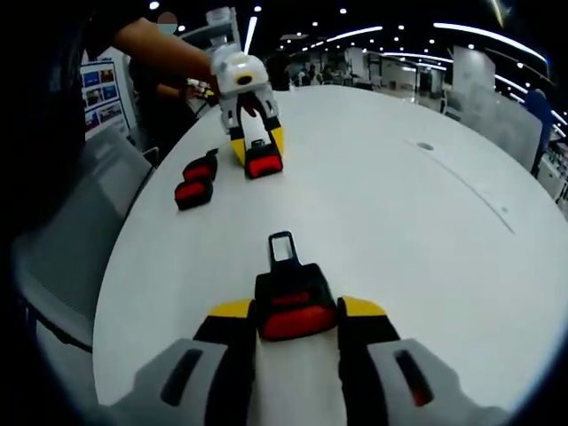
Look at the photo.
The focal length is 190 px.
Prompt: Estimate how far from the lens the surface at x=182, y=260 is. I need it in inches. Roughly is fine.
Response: The depth is 7 in.

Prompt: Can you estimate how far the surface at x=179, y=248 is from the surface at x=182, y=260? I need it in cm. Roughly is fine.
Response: roughly 2 cm

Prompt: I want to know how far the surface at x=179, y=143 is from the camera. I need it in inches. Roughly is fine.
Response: Roughly 21 in from the viewpoint.

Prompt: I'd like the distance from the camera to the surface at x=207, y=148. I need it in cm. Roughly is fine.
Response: It's roughly 41 cm from the lens.

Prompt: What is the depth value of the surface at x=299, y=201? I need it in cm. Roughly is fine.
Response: Approximately 21 cm.

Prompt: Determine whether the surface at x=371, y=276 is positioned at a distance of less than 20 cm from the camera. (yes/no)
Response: yes

